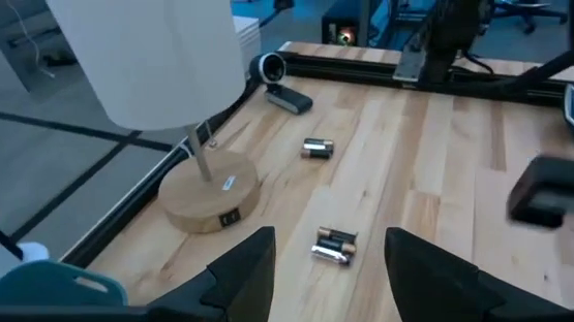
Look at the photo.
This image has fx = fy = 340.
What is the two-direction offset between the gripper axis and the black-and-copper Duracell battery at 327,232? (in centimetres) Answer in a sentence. Move 2.4 cm right and 13.9 cm down.
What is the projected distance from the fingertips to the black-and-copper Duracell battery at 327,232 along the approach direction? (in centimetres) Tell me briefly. Close to 28.0 cm.
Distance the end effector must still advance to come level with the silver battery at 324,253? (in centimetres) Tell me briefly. 25.4 cm ahead.
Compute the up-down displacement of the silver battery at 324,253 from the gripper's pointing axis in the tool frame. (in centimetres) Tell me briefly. 15.3 cm down relative to the gripper axis.
